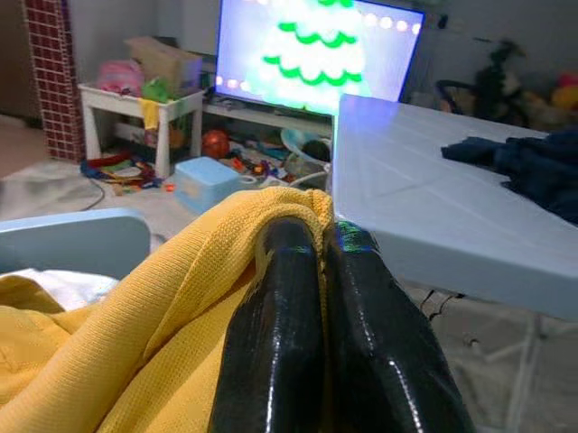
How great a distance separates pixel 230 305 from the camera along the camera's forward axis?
94 millimetres

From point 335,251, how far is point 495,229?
0.293m

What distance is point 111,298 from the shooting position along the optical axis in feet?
0.305

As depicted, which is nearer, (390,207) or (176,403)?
(176,403)

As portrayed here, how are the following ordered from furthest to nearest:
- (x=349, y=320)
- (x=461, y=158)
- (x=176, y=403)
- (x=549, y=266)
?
1. (x=461, y=158)
2. (x=549, y=266)
3. (x=176, y=403)
4. (x=349, y=320)

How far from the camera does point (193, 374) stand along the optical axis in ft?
0.287

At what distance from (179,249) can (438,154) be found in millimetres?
484

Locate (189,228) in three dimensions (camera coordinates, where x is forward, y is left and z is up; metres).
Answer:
(0.099, 0.028, -0.003)

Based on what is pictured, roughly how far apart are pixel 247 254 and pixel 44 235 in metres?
0.389

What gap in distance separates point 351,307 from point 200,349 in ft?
0.157

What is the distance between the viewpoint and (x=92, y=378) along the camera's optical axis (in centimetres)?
8.7

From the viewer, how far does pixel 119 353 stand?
8.9 centimetres

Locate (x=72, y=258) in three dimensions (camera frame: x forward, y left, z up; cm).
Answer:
(41.4, 25.0, -4.8)

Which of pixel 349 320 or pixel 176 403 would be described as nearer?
pixel 349 320

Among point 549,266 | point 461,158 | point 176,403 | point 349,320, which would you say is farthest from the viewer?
point 461,158

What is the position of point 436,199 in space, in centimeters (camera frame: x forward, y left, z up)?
(35.7, -14.2, 1.7)

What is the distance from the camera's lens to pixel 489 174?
0.465 metres

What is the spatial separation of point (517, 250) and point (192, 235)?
0.287 m

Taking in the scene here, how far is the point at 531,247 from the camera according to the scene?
0.300 meters

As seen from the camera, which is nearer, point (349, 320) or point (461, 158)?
point (349, 320)

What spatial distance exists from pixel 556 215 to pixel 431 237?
0.744 ft

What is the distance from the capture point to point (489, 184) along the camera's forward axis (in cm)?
43.0

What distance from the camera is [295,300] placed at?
0.062 m
